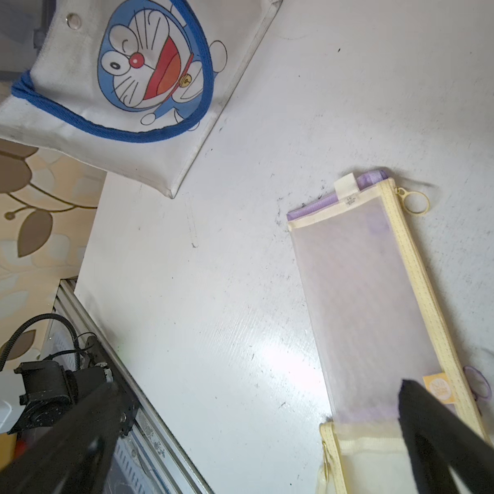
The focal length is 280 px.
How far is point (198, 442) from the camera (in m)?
0.393
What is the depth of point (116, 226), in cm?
58.9
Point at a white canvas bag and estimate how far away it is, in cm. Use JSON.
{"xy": [57, 102], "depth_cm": 27.7}
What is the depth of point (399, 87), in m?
0.278
